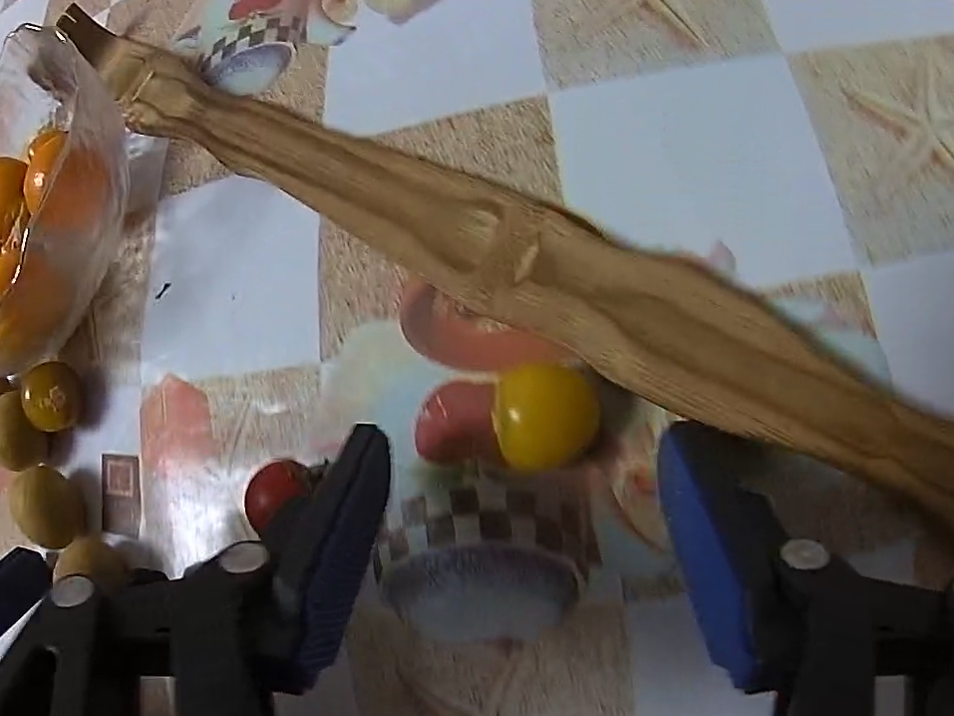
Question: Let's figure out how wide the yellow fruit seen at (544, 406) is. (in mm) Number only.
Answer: 21

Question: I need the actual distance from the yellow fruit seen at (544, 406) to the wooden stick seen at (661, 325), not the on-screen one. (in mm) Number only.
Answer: 30

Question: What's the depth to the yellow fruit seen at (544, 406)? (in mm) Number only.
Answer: 116

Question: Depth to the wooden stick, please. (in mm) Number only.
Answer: 123

